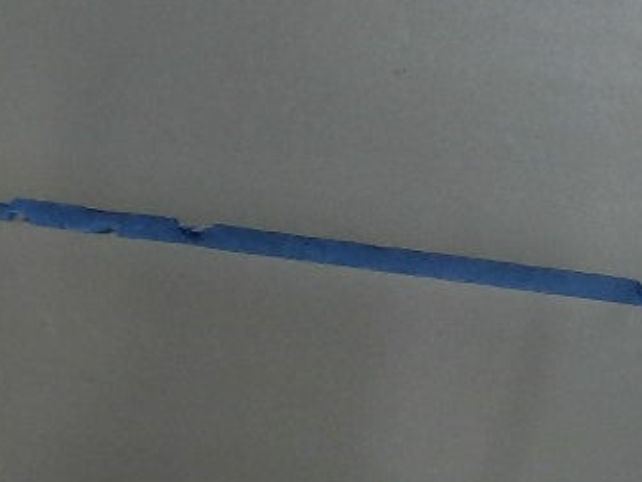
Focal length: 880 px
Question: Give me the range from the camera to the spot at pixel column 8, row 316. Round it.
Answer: Approximately 36 centimeters.

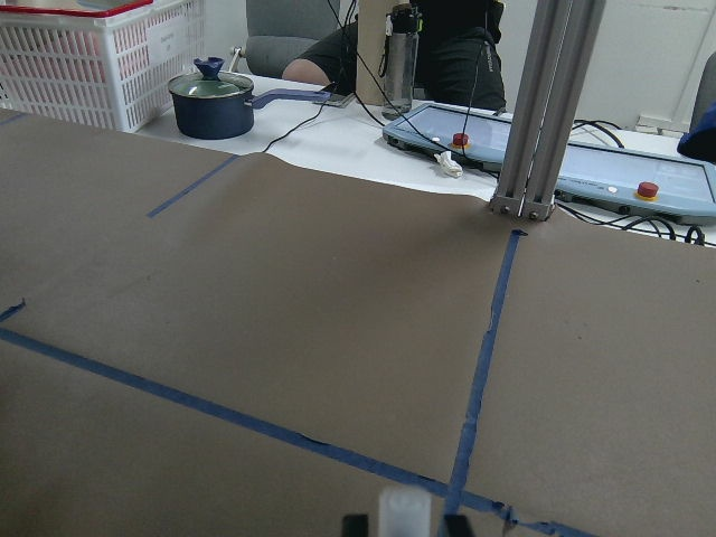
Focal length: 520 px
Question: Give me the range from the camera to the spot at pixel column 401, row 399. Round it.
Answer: Approximately 39 centimeters.

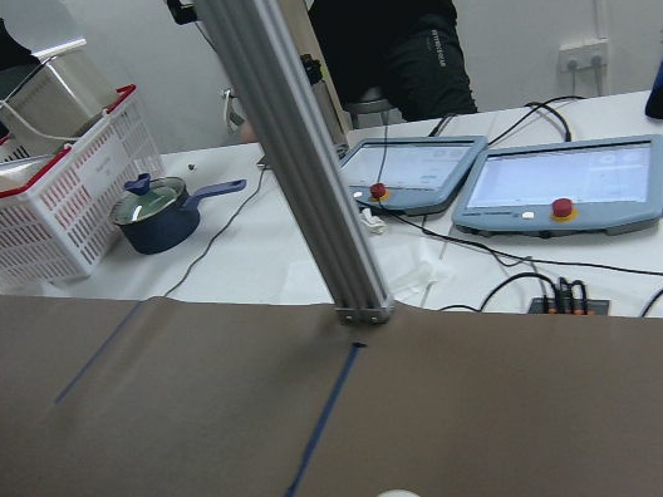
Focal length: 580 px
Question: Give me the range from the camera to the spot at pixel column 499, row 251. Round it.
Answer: Approximately 85 centimeters.

